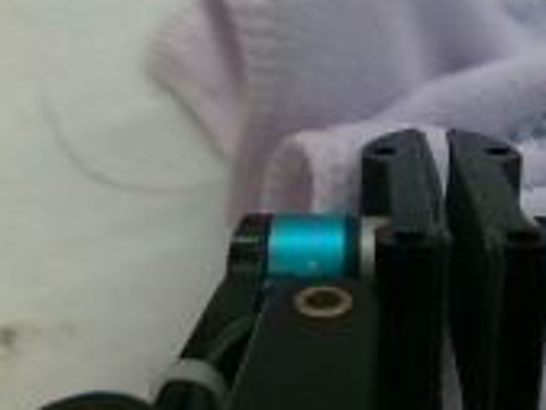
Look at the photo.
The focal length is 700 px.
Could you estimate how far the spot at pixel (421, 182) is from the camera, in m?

0.087 meters.

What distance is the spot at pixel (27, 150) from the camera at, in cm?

15.3 centimeters.

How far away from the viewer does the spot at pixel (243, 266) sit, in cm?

8.3 centimeters.

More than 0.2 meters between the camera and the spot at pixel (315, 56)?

No.

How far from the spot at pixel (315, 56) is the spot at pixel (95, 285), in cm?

5.8 centimeters.

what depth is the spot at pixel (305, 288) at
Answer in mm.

73 millimeters.

